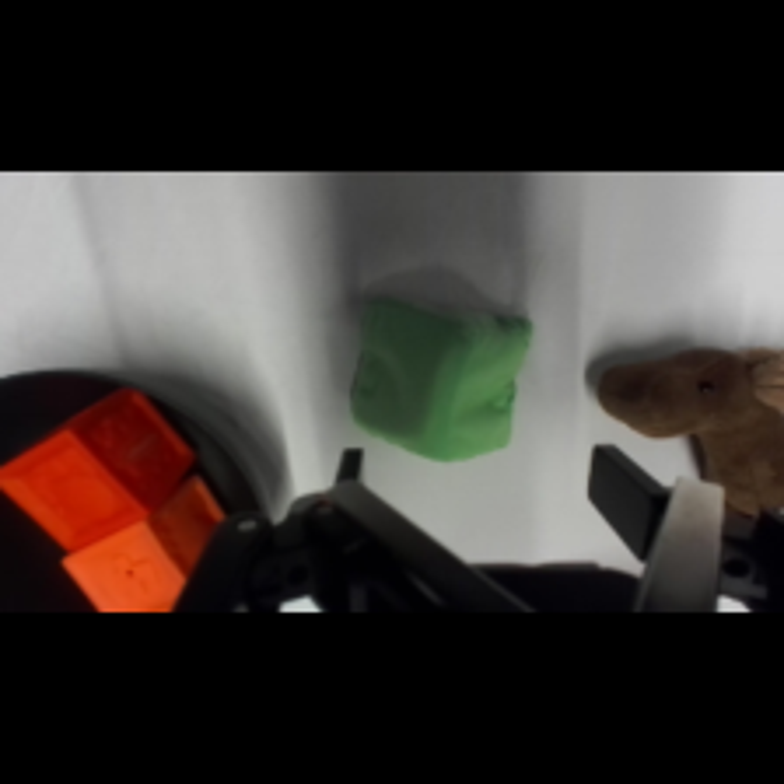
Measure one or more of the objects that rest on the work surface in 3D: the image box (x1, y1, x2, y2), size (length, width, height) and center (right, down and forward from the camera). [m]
1. green bean bag: [354, 301, 532, 462]; [0.094, 0.078, 0.048]; [0.028, -0.005, 0.233] m

